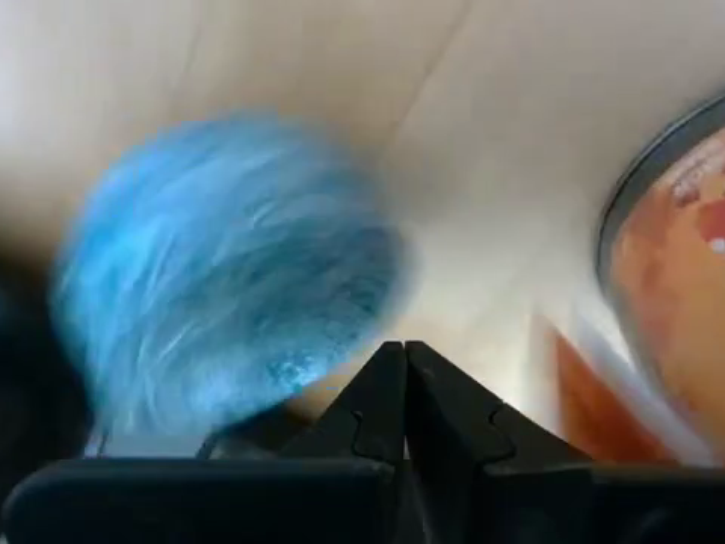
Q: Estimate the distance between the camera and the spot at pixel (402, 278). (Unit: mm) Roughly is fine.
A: about 135 mm
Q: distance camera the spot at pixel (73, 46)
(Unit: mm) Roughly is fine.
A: about 107 mm
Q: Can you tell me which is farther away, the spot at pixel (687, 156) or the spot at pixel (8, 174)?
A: the spot at pixel (8, 174)
